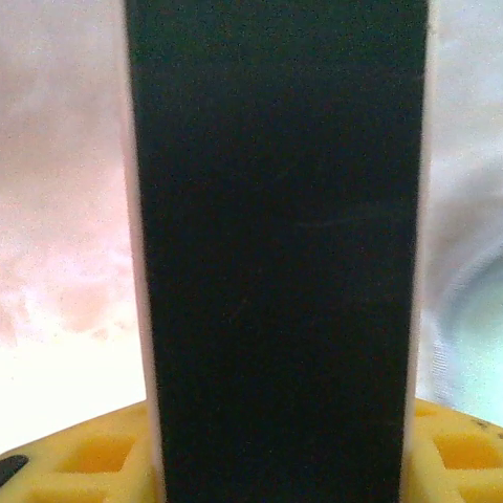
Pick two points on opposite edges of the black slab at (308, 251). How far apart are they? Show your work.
True span ≈ 3.9 cm
Edge pixels: (140, 251), (415, 251)
Apparent span = 415 − 140 = 275 px
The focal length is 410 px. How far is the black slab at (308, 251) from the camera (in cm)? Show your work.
Depth = focal length × true span ÷ apparent span = 410 × 3.9 ÷ 275 = 5.8 cm
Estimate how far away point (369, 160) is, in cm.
5.8
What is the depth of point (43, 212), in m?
0.170
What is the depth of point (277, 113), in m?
0.056
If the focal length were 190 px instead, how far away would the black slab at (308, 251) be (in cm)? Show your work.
Depth = focal length × true span ÷ apparent span = 190 × 3.9 ÷ 275 = 2.7 cm
